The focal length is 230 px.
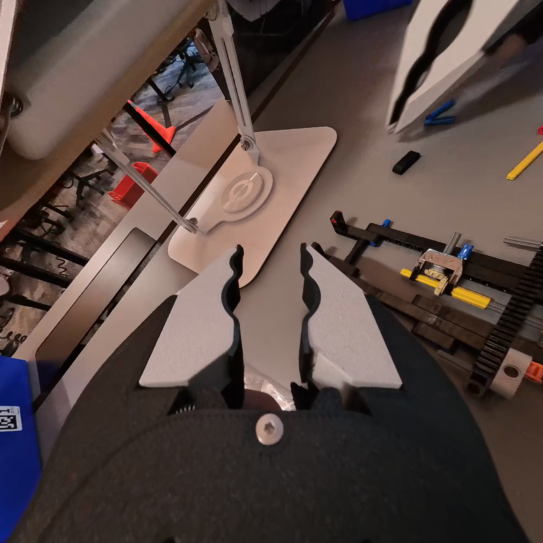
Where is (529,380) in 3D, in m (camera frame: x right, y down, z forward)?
(0.131, 0.055, 0.116)

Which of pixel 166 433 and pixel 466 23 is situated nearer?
pixel 166 433

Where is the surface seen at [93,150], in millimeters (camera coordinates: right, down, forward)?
(-3021, -2060, 3872)

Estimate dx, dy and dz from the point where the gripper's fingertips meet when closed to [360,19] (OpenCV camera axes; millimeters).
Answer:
(139, -378, 204)

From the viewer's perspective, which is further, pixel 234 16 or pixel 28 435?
pixel 234 16

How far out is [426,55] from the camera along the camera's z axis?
0.165 m

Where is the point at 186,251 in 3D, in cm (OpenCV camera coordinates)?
(-10.9, -2.6, 29.2)

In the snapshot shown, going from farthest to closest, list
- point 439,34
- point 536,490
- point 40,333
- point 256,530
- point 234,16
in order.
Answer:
1. point 40,333
2. point 234,16
3. point 439,34
4. point 536,490
5. point 256,530

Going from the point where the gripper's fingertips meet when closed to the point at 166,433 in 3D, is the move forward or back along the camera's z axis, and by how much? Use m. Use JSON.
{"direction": "back", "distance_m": 0.103}

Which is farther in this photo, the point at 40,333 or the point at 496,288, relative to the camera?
the point at 40,333

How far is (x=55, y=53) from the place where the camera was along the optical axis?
0.107 meters

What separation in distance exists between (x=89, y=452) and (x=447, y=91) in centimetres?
26.1

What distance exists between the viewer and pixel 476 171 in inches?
6.82

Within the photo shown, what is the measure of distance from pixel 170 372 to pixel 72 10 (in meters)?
0.174

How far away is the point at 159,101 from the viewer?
3.830m

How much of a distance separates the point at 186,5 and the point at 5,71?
0.379ft

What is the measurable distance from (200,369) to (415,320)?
5.46 inches

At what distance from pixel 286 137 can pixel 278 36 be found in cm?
24.8

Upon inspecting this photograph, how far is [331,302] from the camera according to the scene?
0.089 m

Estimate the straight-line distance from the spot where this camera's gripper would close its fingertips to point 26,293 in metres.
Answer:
3.926

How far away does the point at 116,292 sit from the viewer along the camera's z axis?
332 mm

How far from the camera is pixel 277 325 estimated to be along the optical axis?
0.193 meters

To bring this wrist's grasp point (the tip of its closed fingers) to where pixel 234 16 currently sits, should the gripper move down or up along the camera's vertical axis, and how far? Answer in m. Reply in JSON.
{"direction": "up", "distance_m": 0.375}

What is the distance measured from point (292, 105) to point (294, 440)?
0.406m

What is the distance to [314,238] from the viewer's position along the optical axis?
0.705 feet

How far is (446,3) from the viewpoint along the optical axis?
14.7 centimetres

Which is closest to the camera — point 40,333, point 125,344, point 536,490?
point 125,344
